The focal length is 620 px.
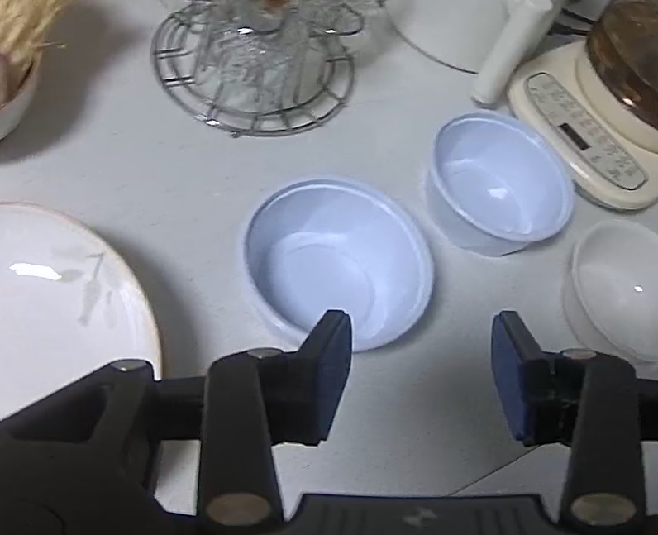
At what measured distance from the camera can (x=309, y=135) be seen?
1.561ft

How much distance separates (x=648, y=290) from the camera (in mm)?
452

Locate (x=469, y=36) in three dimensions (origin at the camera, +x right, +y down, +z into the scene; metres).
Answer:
(0.123, -0.205, 0.513)

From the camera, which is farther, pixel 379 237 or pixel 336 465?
pixel 379 237

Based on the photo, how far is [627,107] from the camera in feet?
1.60

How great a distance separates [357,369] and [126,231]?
0.577 feet

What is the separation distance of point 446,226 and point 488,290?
0.06 meters

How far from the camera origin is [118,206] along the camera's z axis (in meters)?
0.41

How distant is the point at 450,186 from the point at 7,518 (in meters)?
0.45

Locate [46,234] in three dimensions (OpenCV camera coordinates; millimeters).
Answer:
(-166, -14, 335)

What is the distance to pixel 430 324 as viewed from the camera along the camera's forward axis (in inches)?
16.47

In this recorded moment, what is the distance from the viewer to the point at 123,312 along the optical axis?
0.33m

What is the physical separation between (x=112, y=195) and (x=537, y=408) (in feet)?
1.19

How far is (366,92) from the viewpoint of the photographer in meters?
0.51

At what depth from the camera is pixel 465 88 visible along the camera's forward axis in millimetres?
545

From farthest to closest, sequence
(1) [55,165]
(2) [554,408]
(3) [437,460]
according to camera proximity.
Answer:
(1) [55,165], (3) [437,460], (2) [554,408]

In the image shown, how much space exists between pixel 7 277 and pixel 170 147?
15.8 centimetres

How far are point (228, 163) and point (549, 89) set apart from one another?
0.29 m

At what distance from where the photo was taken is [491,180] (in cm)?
49.5

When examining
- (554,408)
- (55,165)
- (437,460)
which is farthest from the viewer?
(55,165)

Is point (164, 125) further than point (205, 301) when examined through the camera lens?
Yes

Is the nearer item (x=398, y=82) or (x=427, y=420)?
(x=427, y=420)

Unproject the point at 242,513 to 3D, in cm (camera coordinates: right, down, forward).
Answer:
(-1.0, 2.8, 6.6)
